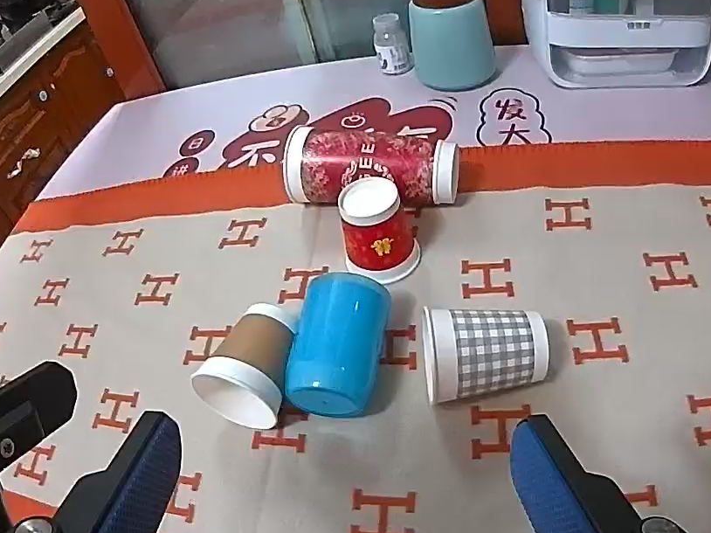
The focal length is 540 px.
Would moving the gripper leftward in the image take it from the grey checked cup at [486, 356] toward the small red cup at [379, 231]?
1) no
2) yes

2

For a person standing where the camera is and facing the same way, which hand, left or right, is nearer to the grey checked cup at [486, 356]?
1) right
2) left

1

Which side of the frame, right or left, is free of the brown paper cup at [248, 366]?
1) right
2) left

1

Counting objects from the left edge of the photo, would the brown paper cup at [248, 366] be counted before the tall red tumbler?
1) no
2) yes

2

A graduated filter darkens the photo progressively toward its top edge. Which of the grey checked cup at [486, 356] or the tall red tumbler gets darkened more?
1) the grey checked cup
2) the tall red tumbler

2

